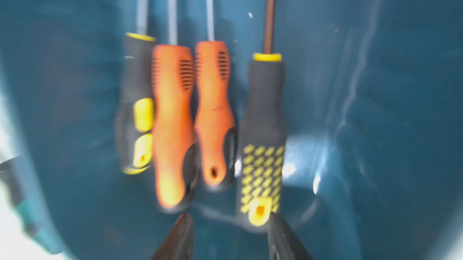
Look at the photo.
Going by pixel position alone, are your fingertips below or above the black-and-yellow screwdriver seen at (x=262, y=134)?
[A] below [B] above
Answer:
A
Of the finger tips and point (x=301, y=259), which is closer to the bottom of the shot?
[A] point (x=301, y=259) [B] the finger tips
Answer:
A
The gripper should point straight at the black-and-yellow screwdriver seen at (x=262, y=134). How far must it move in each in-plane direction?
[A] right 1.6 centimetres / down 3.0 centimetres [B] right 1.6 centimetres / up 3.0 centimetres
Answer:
B
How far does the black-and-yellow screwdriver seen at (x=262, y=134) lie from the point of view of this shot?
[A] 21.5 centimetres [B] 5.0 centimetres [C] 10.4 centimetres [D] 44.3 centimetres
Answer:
C
